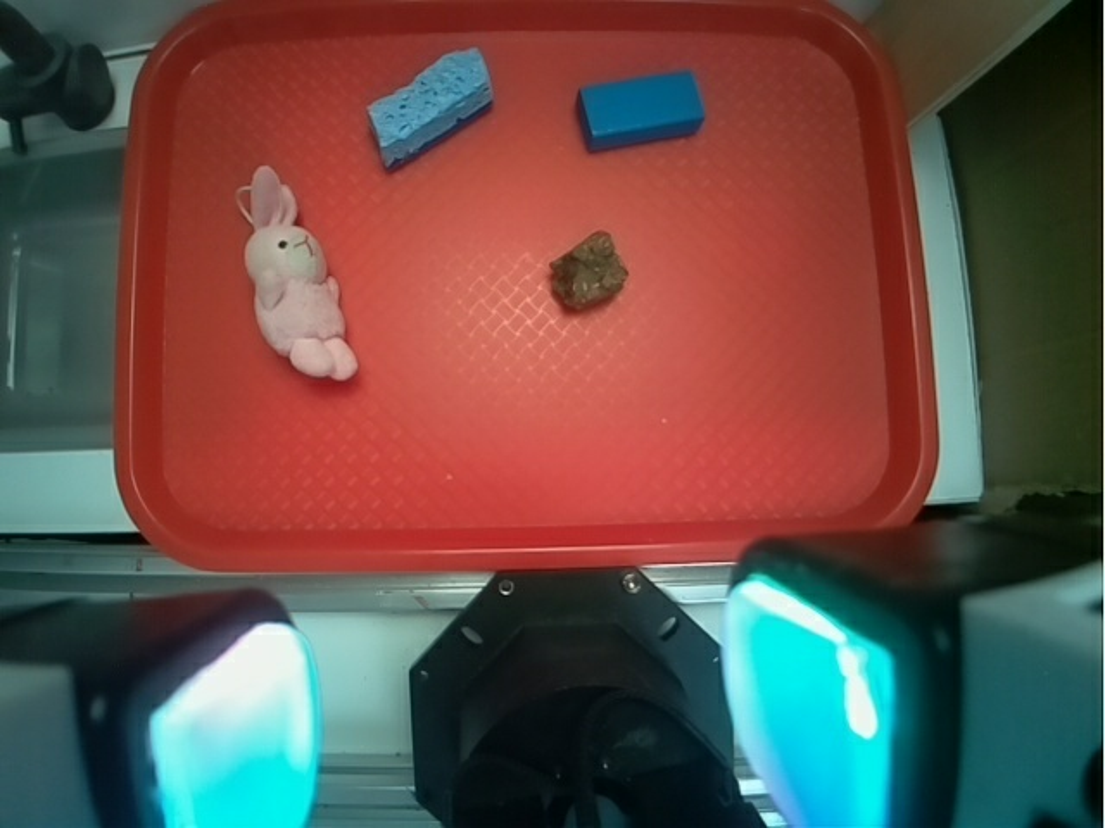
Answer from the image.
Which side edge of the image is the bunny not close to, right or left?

right

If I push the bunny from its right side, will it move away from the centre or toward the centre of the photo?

away from the centre

